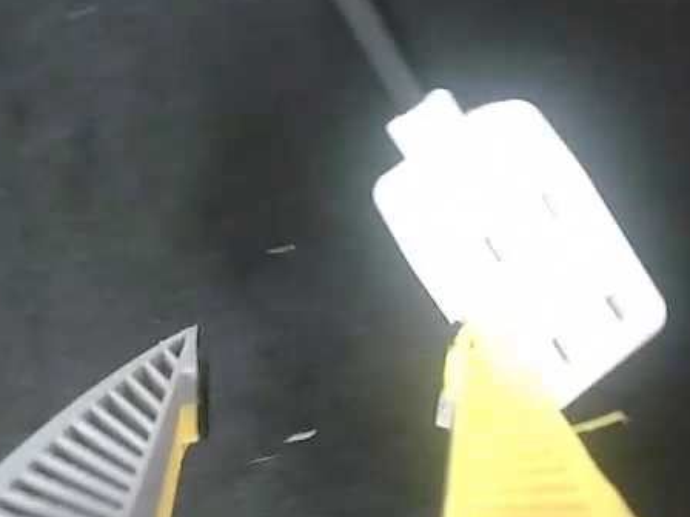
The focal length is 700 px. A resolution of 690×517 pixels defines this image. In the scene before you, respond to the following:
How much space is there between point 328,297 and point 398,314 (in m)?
0.015

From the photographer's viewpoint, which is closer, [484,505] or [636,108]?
[484,505]

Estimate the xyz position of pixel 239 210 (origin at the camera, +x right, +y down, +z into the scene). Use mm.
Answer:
(-21, -10, 141)

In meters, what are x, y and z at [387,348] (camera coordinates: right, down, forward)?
(0.009, 0.019, 0.149)

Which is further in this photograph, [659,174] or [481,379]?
[659,174]

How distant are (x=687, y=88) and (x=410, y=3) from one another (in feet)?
0.183

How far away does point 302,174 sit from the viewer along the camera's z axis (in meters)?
0.140

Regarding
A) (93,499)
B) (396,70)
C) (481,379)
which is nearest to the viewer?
(93,499)

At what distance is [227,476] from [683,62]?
0.407 feet

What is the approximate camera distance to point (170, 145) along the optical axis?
0.138 metres

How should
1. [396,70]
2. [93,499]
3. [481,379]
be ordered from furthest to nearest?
[396,70] > [481,379] > [93,499]

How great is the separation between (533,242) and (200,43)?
0.242 ft

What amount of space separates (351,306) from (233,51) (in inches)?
2.23

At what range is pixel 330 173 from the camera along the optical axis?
0.140m

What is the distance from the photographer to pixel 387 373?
0.494 ft

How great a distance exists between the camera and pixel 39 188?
139 mm

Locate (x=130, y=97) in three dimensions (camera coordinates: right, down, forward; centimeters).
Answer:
(-4.3, -3.2, 13.6)

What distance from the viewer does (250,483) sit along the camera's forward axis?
153 millimetres

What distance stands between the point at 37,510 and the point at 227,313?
0.066m

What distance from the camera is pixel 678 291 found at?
15.1cm

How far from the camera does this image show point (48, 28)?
5.22 inches

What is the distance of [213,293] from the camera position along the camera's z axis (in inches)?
5.68

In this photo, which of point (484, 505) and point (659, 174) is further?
point (659, 174)
